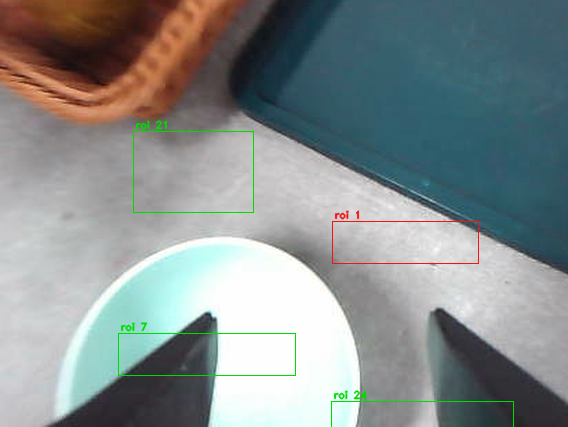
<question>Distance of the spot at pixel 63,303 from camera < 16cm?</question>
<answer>No</answer>
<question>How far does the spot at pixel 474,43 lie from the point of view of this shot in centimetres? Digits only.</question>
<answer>32.7</answer>
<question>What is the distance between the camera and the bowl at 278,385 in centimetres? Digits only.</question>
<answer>29.5</answer>
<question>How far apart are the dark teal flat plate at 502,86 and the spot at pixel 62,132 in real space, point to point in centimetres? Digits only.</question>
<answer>24.8</answer>
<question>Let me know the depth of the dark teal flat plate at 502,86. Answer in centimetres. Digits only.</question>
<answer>31.6</answer>
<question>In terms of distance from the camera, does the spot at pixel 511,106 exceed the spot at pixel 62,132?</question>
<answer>No</answer>
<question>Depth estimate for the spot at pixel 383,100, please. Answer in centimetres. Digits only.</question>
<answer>32.7</answer>
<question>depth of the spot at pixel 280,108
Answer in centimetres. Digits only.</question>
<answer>33.8</answer>
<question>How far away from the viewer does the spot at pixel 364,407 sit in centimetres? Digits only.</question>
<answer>28.5</answer>
